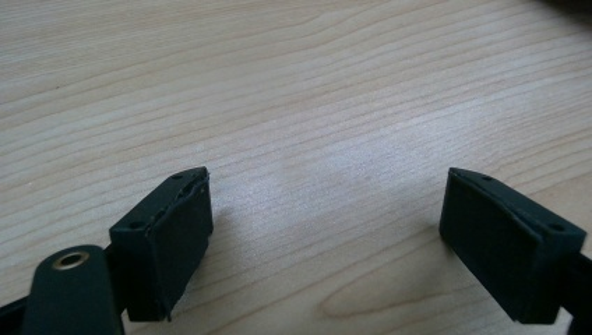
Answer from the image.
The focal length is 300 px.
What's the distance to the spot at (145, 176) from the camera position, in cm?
11.5 centimetres
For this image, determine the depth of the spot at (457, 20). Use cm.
15.7 centimetres
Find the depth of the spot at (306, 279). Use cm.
9.7 centimetres
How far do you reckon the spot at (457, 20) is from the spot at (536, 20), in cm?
4.1 centimetres
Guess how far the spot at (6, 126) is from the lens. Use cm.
12.6 centimetres
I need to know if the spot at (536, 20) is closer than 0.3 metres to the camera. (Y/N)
Y
